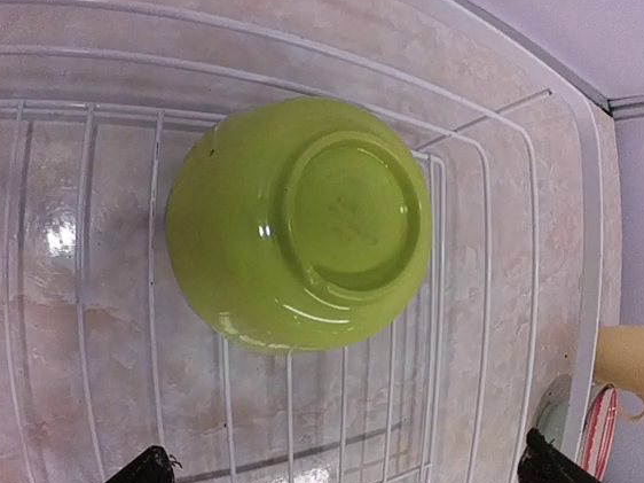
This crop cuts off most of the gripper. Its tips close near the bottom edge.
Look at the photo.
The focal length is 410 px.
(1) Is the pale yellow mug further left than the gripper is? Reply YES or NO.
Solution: NO
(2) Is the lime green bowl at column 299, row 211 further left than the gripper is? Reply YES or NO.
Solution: YES
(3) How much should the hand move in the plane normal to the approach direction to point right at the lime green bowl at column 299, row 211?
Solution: 1.4 cm to the left, 4.8 cm up
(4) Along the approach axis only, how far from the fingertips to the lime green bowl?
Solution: 5.9 cm
